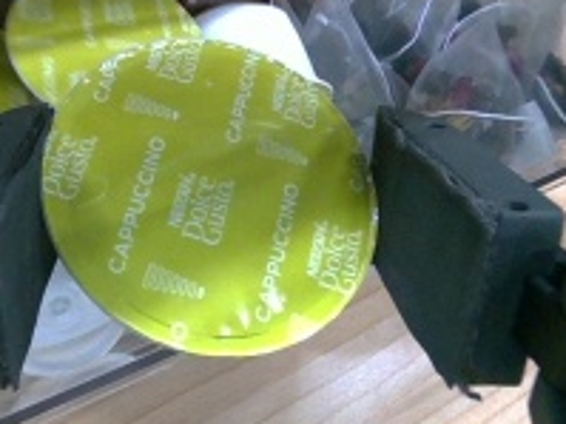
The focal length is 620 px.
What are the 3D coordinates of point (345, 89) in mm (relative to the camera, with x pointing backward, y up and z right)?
(-204, 40, 20)

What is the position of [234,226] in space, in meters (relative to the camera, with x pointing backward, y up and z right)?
(-0.095, -0.002, -0.008)

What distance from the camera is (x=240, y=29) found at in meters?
0.172

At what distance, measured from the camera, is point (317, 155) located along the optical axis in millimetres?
102

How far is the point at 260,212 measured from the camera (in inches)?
3.82

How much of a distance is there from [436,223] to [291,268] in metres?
0.022

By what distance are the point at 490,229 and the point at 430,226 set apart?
13mm

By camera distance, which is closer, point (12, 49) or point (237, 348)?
point (237, 348)

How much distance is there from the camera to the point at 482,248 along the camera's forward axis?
0.081m

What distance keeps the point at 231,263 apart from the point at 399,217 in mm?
27

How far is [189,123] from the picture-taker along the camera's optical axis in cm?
9.6

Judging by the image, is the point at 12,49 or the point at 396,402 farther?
the point at 396,402

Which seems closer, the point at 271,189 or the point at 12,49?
the point at 271,189

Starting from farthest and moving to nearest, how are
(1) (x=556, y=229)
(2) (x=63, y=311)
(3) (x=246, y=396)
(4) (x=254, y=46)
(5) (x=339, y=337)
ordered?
(5) (x=339, y=337) > (3) (x=246, y=396) > (4) (x=254, y=46) > (2) (x=63, y=311) > (1) (x=556, y=229)

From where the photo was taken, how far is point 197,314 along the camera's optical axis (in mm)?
90

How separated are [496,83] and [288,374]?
0.384ft

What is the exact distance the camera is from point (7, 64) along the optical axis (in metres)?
0.162

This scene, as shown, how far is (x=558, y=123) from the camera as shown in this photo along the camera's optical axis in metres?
0.239

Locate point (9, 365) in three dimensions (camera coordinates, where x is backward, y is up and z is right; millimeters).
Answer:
(-76, -20, -35)

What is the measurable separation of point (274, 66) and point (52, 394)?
0.078 m

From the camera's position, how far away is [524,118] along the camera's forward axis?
0.691ft

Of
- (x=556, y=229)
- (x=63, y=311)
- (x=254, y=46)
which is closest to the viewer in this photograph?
(x=556, y=229)

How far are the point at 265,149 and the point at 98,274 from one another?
3.3 cm
